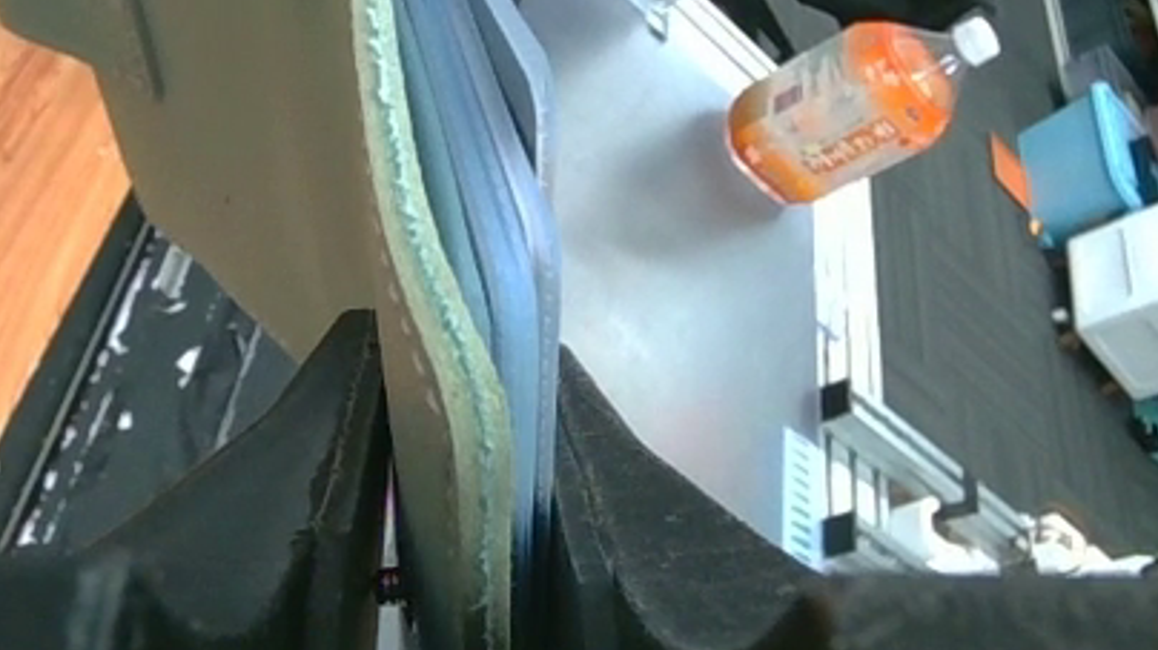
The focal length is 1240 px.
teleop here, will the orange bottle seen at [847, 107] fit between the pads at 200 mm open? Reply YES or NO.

YES

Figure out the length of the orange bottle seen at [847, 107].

207 mm

